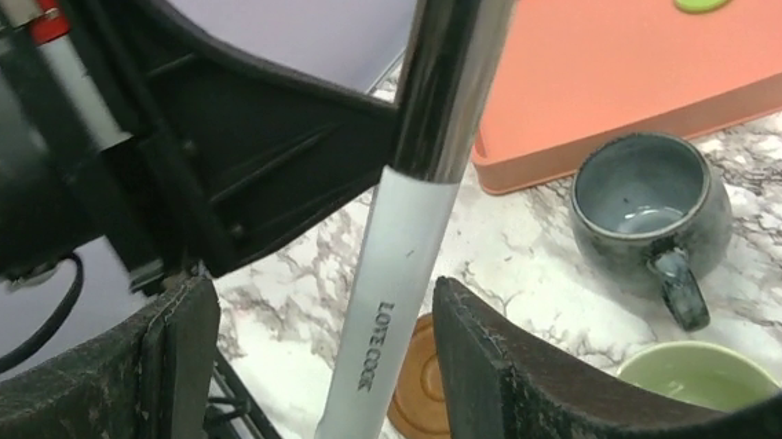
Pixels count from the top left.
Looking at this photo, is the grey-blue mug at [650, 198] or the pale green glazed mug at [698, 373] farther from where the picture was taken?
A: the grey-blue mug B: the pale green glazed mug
A
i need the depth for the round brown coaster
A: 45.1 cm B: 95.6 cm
A
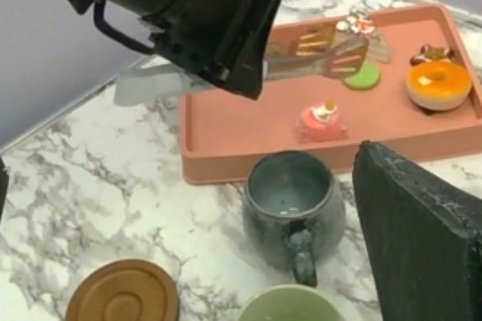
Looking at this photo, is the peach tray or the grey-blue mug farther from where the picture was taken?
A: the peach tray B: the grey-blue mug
A
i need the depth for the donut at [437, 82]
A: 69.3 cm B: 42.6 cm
A
